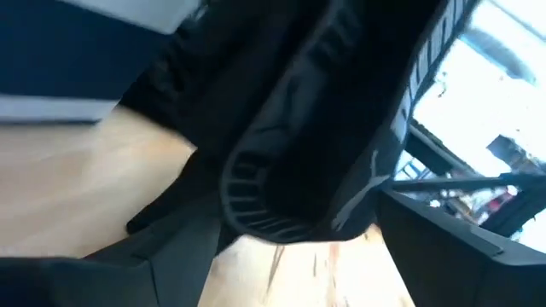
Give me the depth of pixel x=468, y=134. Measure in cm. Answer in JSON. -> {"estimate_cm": 225.5}
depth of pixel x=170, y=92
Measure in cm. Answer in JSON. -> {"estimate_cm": 27.5}
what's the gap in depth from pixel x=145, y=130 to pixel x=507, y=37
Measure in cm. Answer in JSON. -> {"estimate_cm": 193.4}
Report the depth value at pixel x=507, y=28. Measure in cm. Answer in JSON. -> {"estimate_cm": 217.1}
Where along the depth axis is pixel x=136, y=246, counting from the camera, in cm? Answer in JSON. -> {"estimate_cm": 6.3}
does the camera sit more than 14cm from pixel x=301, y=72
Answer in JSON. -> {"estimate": false}
